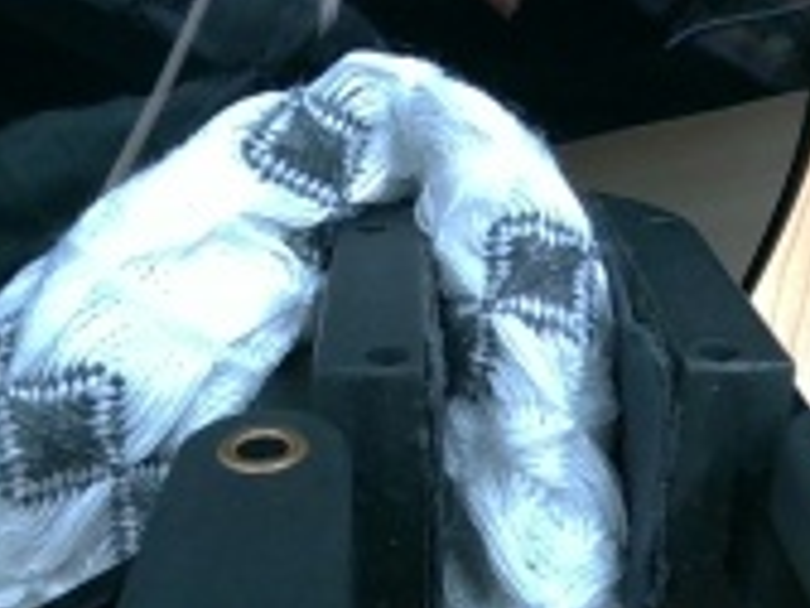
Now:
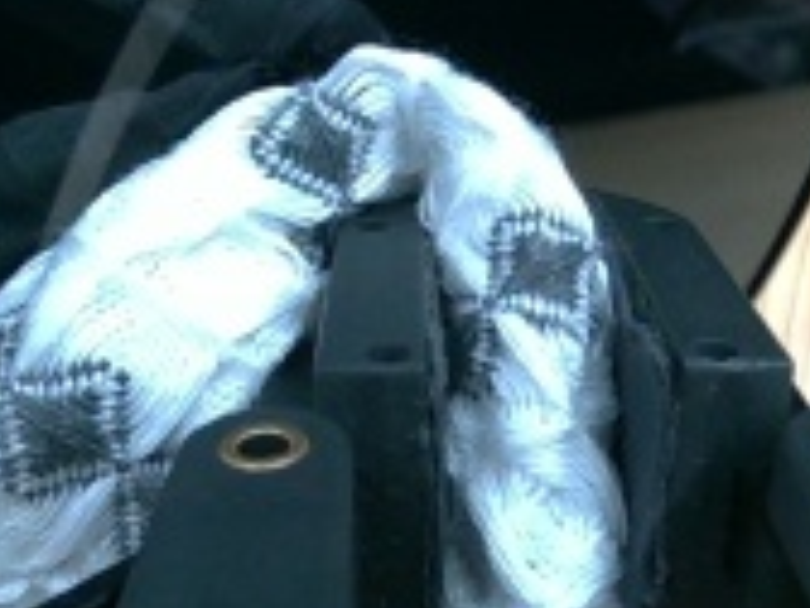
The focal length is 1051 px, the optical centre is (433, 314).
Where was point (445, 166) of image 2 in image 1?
moved
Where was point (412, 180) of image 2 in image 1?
moved
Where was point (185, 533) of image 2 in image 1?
on the gripper
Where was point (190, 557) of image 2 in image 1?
on the gripper
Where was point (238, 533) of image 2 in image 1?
on the gripper
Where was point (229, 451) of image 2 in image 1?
on the gripper
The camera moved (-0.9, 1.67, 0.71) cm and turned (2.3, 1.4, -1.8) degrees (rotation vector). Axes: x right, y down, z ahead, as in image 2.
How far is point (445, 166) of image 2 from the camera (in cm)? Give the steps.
Same point in image 1: it moved, so can't triangulate
Depth by eye ≈ 9.2 cm
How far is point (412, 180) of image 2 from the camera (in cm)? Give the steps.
Same point in image 1: it moved, so can't triangulate
Depth by eye ≈ 9.4 cm
